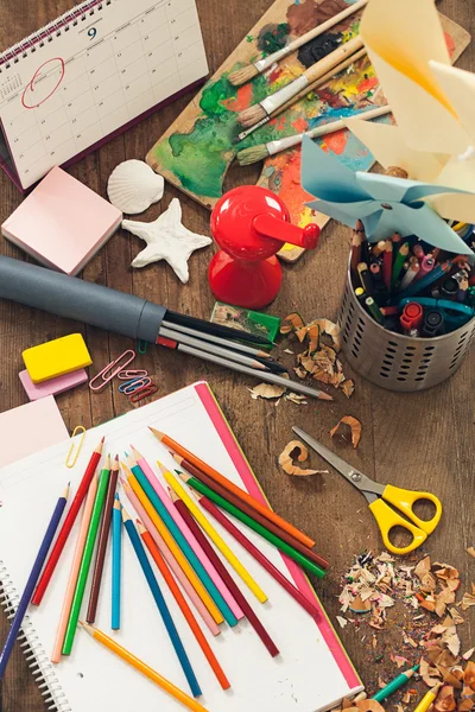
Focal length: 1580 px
Input: I need the length of the green pencil at pixel (87, 558). Reply in plain English.
Output: The longest measurement of the green pencil at pixel (87, 558) is around 0.5 feet.
Input: distance from camera to the pink pencil at pixel (75, 570)? Reply in plain English.
Output: The z-distance from the camera to the pink pencil at pixel (75, 570) is 4.2 feet.
Input: Give an estimate of the overall length of the red pencil at pixel (183, 605). Reply in plain English.
Output: In the real world, the longest dimension of the red pencil at pixel (183, 605) is about 0.5 feet.
